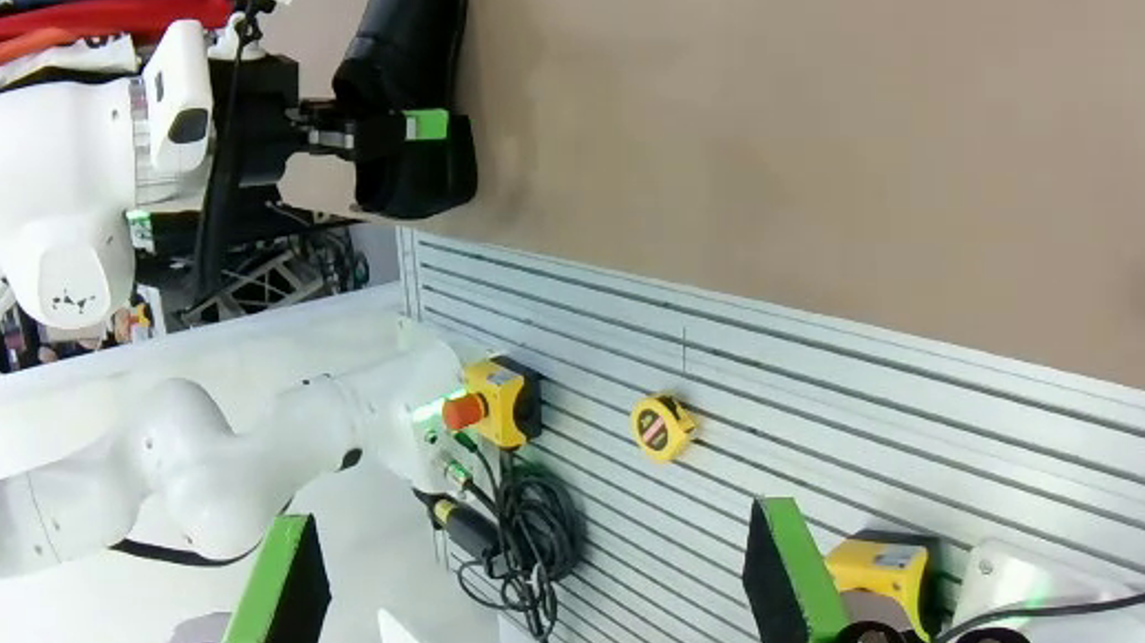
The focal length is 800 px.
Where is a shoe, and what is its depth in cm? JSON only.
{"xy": [401, 58], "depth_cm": 59.2}
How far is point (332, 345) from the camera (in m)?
2.149
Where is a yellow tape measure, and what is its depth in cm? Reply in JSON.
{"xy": [662, 423], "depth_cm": 71.4}
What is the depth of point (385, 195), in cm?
63.3
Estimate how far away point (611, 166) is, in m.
0.518
